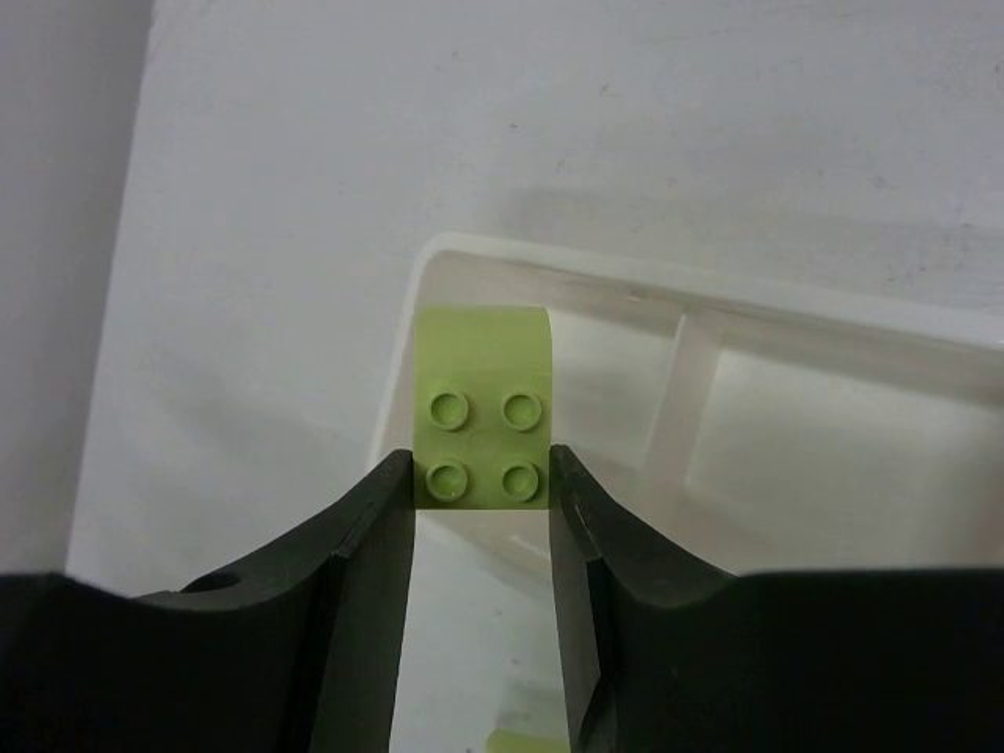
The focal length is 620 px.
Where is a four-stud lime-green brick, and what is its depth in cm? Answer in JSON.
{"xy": [483, 411], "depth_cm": 13.8}
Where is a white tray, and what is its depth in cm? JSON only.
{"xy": [706, 300], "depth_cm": 15.4}
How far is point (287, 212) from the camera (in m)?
0.373
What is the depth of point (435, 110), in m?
0.302
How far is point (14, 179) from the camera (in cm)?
52.6
